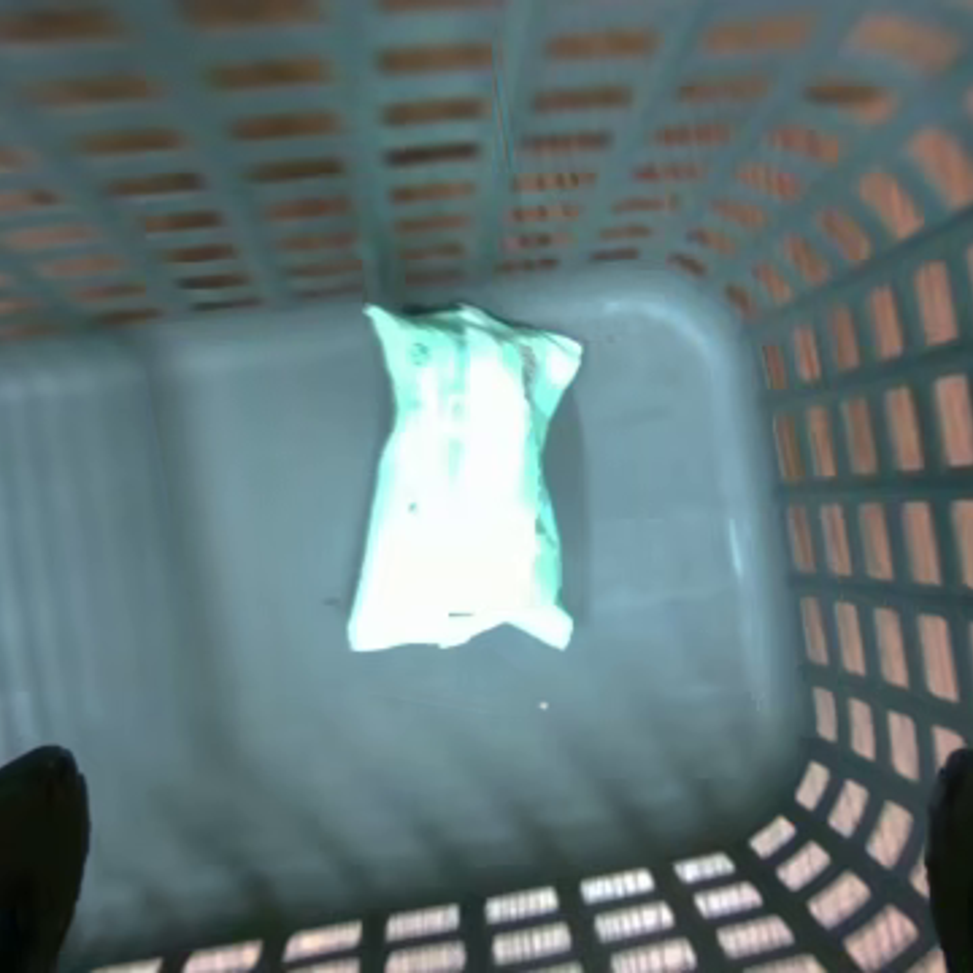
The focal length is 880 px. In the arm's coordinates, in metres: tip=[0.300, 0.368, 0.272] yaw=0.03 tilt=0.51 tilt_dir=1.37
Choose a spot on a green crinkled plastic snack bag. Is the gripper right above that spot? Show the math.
Green crinkled plastic snack bag: pixel (466, 558)
Where the gripper would land: (412, 604)
Error right in the picture ≈ 0.019 m
Error up in the picture ≈ 0.017 m
Picture right, in the arm's axes = (cos(yaw), sin(yaw)) = (cos(0.03), sin(0.03)) = (1.000, 0.030)
Picture up, in the arm's axes = (-sin(yaw), cos(yaw)) = (-0.030, 1.000)
Move = error right × picture right + error up × picture up = 0.019 × (1.000, 0.030) + 0.017 × (-0.030, 1.000) = (0.018, 0.018) m
New position = tip + move = (0.300, 0.368) + (0.018, 0.018) = (0.318, 0.386) m
Distance to move = √(0.018² + 0.018²) = 0.025 m
Lined up (within 0.02 m)? 0.025 ≥ 0.02, so no
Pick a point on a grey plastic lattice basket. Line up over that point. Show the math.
Grey plastic lattice basket: pixel (928, 239)
Where the gripper would land: (412, 604)
Error right in the picture ≈ 0.138 m
Error up in the picture ≈ 0.110 m
Picture right, in the arm's axes = (cos(yaw), sin(yaw)) = (cos(0.03), sin(0.03)) = (1.000, 0.030)
Picture up, in the arm's axes = (-sin(yaw), cos(yaw)) = (-0.030, 1.000)
Move = error right × picture right + error up × picture up = 0.138 × (1.000, 0.030) + 0.110 × (-0.030, 1.000) = (0.135, 0.114) m
New position = tip + move = (0.300, 0.368) + (0.135, 0.114) = (0.435, 0.482) m
Distance to move = √(0.135² + 0.114²) = 0.177 m
Lined up to begin with (within 0.02 m)? 0.177 ≥ 0.02, so no
